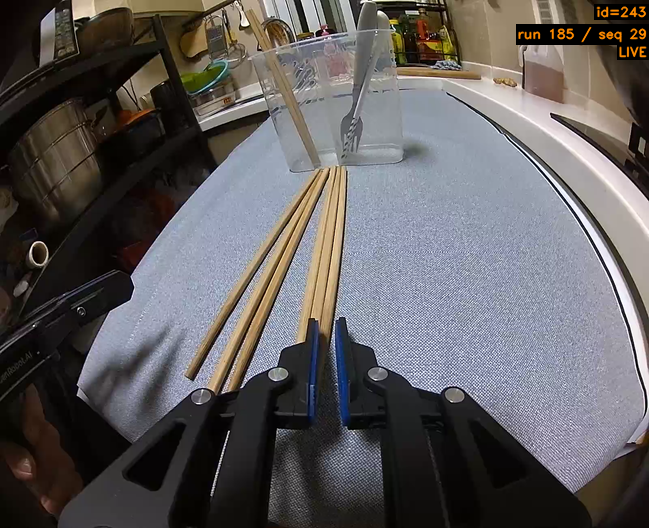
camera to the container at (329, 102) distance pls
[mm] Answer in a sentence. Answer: The container at (329, 102) appears at a camera distance of 226 mm.
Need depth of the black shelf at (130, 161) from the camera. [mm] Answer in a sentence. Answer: Looking through the camera, the black shelf at (130, 161) is about 551 mm away.
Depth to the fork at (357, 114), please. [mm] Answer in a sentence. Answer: In camera coordinates, the fork at (357, 114) has a depth of 232 mm.
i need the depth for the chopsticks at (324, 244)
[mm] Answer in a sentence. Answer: From the viewpoint of this photo, the chopsticks at (324, 244) are 182 mm away.
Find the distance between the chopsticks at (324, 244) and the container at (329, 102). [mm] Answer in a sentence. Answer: A straight line from the chopsticks at (324, 244) to the container at (329, 102) would be 166 mm long.
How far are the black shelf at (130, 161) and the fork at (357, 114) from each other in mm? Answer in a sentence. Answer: The distance from the black shelf at (130, 161) to the fork at (357, 114) is 738 mm.
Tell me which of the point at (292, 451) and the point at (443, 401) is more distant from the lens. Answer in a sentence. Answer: Looking at the point at (292, 451) and the point at (443, 401), the one further back is the point at (292, 451).
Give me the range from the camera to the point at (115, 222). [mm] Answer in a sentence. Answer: Measured from the camera, the point at (115, 222) is 538 mm away.
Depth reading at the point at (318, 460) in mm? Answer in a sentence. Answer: The estimated depth of the point at (318, 460) from the camera is 88 mm.
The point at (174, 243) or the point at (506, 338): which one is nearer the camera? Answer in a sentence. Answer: Of the point at (174, 243) and the point at (506, 338), the lower depth value goes to the point at (506, 338).
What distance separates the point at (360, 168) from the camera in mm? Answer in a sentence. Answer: The camera sees the point at (360, 168) at a depth of 262 mm.
